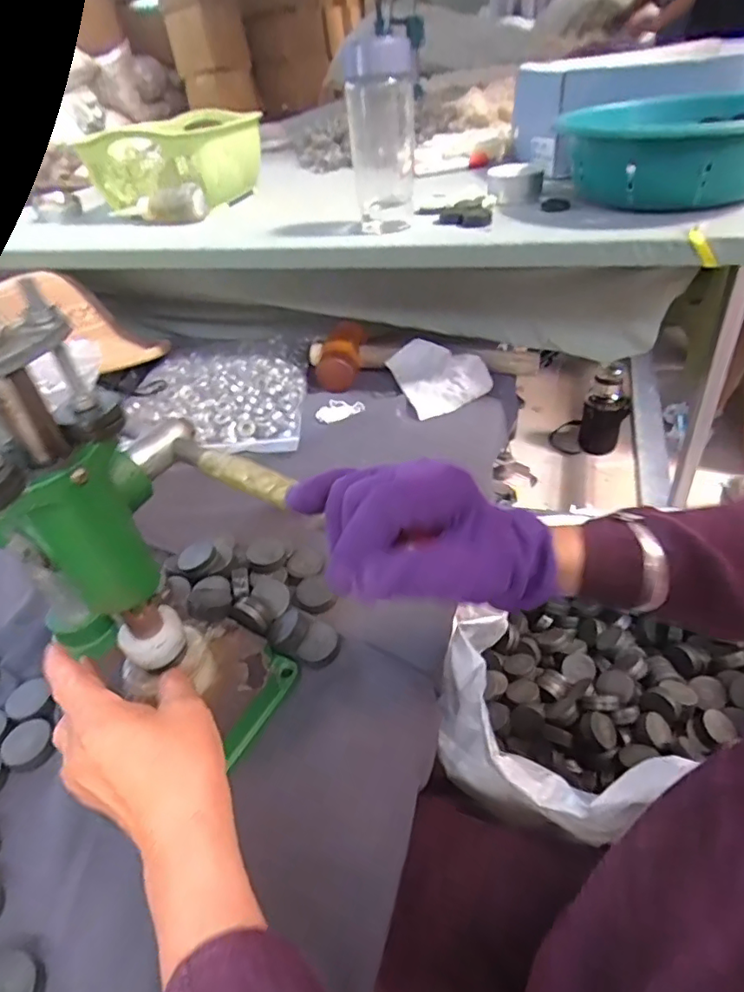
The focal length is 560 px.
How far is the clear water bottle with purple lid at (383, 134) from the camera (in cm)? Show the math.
Opposite edges: (379, 35), (378, 235)
True span ≈ 22.8 cm
Span in pixels = √((379 − 378)² + (235 − 35)²) = 200 px
Depth = focal length × true span / span in pixels = 560 × 22.8 / 200 = 63.8 cm
